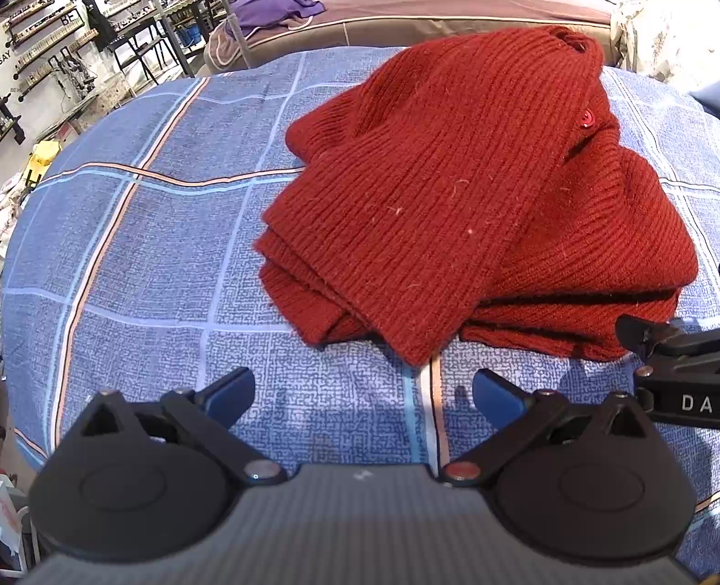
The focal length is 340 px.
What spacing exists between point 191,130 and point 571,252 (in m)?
0.433

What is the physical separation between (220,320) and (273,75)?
0.394m

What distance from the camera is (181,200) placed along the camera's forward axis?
321 mm

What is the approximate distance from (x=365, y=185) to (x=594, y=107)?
179mm

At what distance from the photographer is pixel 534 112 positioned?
0.556ft

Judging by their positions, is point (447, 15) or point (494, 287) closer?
point (494, 287)

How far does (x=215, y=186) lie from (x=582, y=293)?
34.2 centimetres

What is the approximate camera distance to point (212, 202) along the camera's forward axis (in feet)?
1.042

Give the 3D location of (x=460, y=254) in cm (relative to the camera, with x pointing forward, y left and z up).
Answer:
(17.7, -5.3, 2.0)

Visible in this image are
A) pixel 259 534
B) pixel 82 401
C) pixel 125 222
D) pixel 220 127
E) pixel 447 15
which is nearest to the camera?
pixel 259 534

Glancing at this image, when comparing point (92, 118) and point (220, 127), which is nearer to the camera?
point (220, 127)

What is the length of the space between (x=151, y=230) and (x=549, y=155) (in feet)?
1.140

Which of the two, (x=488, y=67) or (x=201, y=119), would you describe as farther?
(x=201, y=119)

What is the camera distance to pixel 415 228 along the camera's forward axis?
19.0 centimetres

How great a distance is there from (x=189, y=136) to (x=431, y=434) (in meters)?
0.418

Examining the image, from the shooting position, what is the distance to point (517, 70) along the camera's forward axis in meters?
0.175

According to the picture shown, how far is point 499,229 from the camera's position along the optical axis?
171mm

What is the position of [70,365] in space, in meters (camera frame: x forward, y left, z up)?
(0.219, 0.256, -0.065)

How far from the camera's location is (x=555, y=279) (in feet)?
0.550

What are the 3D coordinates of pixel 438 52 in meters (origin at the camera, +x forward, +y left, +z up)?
(0.223, -0.063, 0.192)

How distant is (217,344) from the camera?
23.8 cm

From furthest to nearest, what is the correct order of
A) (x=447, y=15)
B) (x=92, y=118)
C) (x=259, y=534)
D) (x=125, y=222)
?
(x=92, y=118) → (x=447, y=15) → (x=125, y=222) → (x=259, y=534)

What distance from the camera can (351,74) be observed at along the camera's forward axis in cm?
40.4
